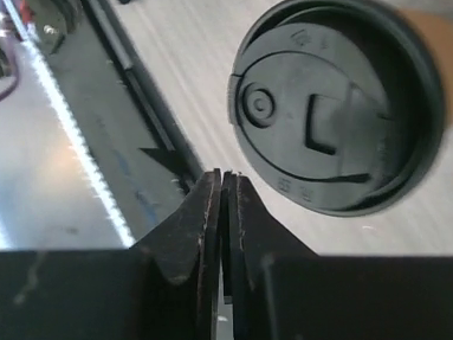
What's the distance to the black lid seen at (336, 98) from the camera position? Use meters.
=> 0.162
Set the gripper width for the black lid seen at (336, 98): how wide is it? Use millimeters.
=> 88
